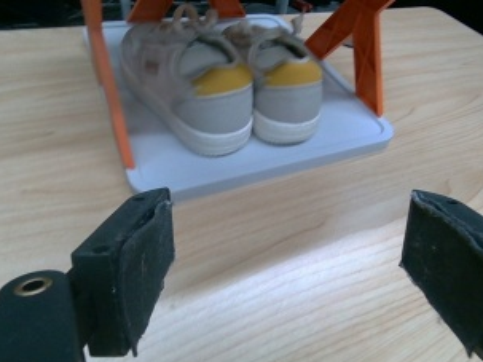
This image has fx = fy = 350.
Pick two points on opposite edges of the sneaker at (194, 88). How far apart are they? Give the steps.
Real size ≈ 11.9 cm
Edge pixels: (156, 22), (231, 152)
Apparent size = √((231 - 156)² + (152 - 22)²) = 150 px
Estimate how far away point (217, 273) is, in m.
0.22
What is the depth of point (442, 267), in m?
0.08
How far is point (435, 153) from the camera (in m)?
0.33
